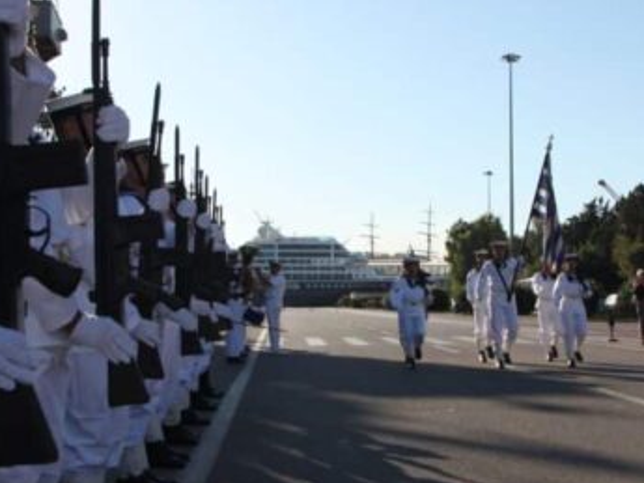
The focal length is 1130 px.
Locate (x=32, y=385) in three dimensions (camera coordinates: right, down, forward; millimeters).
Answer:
(-694, 345, 2711)

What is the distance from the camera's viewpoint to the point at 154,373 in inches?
221

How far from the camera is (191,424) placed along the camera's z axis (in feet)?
35.7

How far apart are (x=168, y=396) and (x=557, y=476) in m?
3.12

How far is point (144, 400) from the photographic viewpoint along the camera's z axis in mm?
4636

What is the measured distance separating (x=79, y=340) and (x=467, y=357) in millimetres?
18266

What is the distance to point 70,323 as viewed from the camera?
4.13 meters

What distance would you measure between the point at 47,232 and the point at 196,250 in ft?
20.7

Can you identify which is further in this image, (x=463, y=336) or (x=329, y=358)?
(x=463, y=336)

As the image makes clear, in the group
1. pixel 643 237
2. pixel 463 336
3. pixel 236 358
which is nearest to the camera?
pixel 236 358

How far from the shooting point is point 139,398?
468 cm

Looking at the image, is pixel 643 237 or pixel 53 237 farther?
pixel 643 237

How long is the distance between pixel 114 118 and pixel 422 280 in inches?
564

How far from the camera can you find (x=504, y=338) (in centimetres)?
1809

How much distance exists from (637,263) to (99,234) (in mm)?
48680

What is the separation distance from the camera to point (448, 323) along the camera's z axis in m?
39.4

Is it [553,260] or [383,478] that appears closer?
[383,478]

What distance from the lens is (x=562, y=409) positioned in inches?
459

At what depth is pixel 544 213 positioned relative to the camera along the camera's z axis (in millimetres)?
28457

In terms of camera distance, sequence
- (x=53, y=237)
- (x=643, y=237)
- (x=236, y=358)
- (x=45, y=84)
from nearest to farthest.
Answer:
(x=45, y=84), (x=53, y=237), (x=236, y=358), (x=643, y=237)

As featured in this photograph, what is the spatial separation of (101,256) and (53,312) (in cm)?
54

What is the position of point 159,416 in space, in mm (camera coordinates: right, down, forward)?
(-1227, 1325, 8539)

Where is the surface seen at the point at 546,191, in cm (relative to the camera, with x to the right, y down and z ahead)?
(576, -130, 2896)
